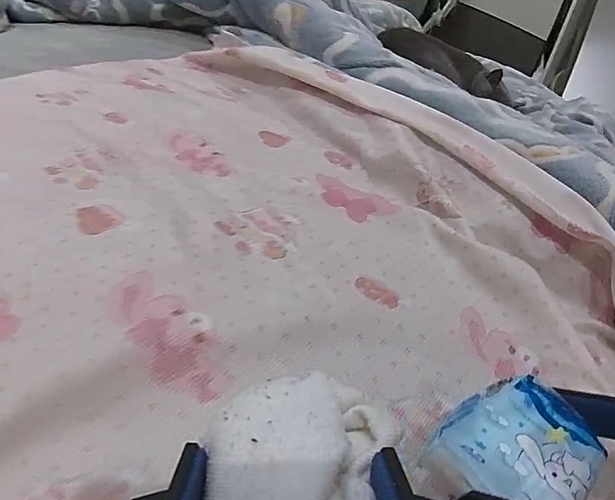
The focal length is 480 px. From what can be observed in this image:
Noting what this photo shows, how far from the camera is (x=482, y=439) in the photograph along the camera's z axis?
0.480 ft

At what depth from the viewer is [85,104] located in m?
0.406

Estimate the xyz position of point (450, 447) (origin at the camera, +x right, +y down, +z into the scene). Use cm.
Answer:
(4.7, 6.2, 14.1)

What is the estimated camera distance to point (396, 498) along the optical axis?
90 millimetres

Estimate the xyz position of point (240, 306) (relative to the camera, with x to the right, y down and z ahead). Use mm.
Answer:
(-33, 28, 236)

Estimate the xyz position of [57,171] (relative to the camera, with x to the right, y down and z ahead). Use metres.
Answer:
(-0.172, -0.061, 0.300)

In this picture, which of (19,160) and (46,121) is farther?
(46,121)

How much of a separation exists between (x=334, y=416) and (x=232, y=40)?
598 millimetres

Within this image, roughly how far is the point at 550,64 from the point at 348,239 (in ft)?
6.593

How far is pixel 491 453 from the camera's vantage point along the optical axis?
0.467 ft

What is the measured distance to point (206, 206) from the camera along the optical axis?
30.7 cm

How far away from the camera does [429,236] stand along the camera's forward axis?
13.47 inches

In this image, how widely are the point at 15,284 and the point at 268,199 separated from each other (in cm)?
18.0

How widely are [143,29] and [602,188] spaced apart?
2.497 feet

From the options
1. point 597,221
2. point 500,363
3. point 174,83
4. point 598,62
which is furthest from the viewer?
point 598,62

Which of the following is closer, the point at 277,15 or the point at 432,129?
the point at 432,129

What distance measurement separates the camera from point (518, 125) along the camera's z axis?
0.432m

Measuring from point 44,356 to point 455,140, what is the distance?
1.109 feet

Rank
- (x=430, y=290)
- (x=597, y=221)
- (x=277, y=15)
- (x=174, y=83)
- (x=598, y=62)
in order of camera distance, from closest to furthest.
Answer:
(x=430, y=290)
(x=597, y=221)
(x=174, y=83)
(x=277, y=15)
(x=598, y=62)

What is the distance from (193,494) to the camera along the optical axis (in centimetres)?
9.4

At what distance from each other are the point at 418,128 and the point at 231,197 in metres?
0.173

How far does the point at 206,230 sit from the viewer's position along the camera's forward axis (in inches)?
11.21

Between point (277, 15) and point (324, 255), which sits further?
point (277, 15)
